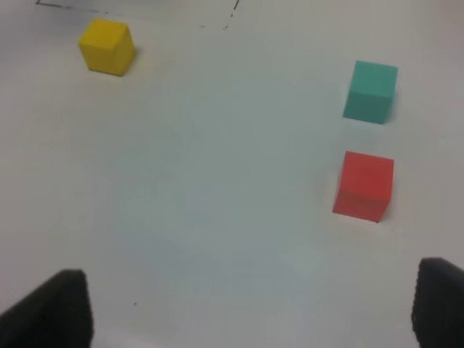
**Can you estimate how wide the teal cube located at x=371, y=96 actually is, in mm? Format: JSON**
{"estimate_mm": 39}

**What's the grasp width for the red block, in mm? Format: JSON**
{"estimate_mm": 39}

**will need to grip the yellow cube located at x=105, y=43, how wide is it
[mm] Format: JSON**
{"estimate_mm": 60}

